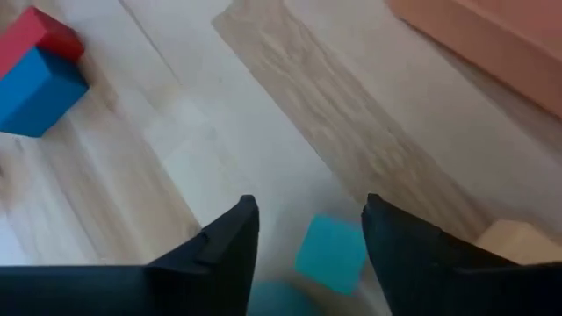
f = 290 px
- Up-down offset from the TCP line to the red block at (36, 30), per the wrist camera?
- Up: 0.074m
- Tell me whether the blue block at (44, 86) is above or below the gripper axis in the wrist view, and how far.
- Up: 0.038m
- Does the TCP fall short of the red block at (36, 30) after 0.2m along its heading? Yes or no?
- No
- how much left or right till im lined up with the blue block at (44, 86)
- Left: 0.175m
